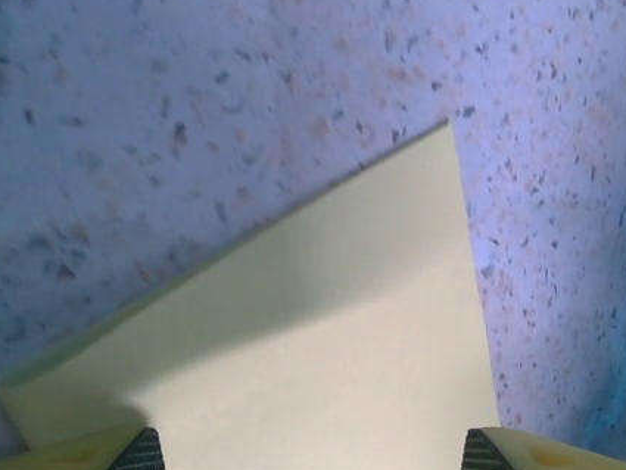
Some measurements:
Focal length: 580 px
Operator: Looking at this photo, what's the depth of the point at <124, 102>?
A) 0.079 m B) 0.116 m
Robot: A
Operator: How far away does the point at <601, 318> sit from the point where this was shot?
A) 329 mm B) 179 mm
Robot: B
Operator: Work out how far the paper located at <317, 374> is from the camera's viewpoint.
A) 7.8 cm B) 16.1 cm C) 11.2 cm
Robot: C
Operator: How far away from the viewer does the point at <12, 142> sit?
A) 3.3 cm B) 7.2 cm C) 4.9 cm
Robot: B
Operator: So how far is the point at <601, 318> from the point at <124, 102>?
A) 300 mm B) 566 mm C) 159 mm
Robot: C
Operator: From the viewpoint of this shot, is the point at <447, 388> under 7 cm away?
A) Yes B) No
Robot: B
